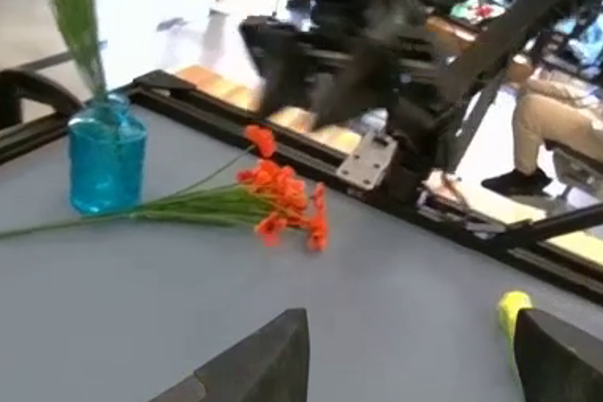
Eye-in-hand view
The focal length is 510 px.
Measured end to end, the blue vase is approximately 10.8 cm.
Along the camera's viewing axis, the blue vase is 45.2 cm out.
